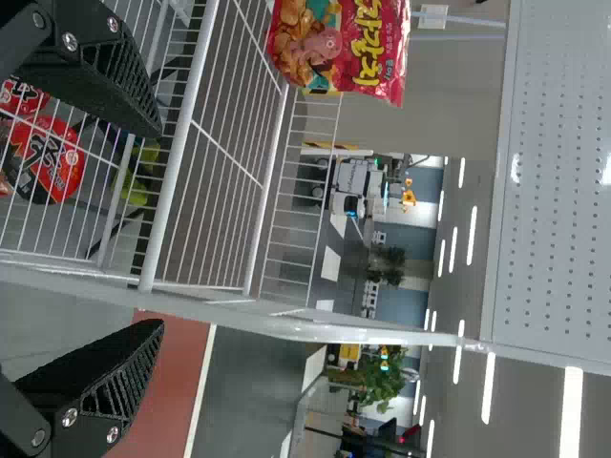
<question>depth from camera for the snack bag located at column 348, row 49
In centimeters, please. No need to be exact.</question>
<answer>53</answer>
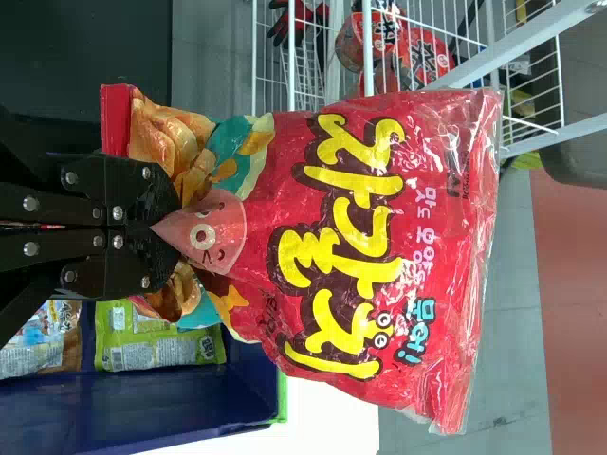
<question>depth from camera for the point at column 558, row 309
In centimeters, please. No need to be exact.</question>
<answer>168</answer>
